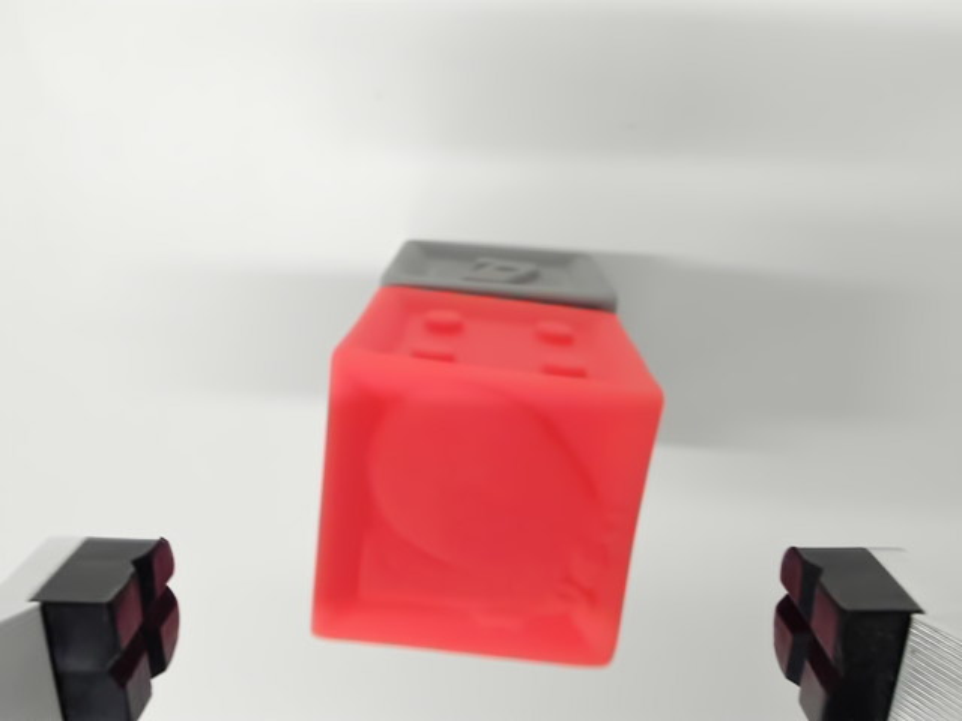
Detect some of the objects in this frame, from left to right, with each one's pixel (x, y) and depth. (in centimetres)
1. red block: [487, 458]; 12.3 cm
2. gray block: [538, 275]; 19.9 cm

